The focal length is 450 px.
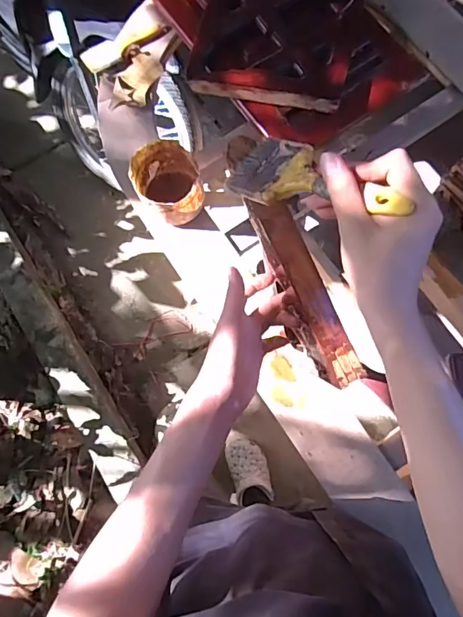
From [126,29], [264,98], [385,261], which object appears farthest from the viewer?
[126,29]

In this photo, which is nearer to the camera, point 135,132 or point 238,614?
point 238,614

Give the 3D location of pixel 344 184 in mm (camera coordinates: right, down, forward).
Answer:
(88, -97, 351)

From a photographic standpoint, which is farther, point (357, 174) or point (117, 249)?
point (117, 249)

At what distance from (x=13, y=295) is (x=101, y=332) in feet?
1.026

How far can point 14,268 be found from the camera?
4.991ft

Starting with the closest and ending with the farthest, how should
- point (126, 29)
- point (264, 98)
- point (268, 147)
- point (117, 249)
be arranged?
point (268, 147) → point (264, 98) → point (126, 29) → point (117, 249)

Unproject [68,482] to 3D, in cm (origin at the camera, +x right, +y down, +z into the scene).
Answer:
(-50.2, 53.7, 138.5)

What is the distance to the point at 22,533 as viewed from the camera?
138.3cm

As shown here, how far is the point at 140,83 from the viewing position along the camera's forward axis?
921 millimetres

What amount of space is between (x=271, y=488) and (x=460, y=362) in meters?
0.837

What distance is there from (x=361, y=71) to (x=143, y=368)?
1114 mm

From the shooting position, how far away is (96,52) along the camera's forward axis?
0.943m

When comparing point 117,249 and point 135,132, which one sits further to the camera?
point 117,249

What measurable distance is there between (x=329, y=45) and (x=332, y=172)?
0.650 meters

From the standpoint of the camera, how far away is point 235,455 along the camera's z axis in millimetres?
1431

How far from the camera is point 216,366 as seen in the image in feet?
1.491

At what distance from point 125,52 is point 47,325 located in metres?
0.891

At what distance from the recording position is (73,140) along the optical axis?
1.577 metres

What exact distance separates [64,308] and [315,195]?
1365mm

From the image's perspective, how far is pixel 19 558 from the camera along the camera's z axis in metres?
1.361

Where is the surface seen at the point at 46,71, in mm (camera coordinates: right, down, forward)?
(-565, -726, 1375)

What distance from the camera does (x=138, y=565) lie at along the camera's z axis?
38.9 cm
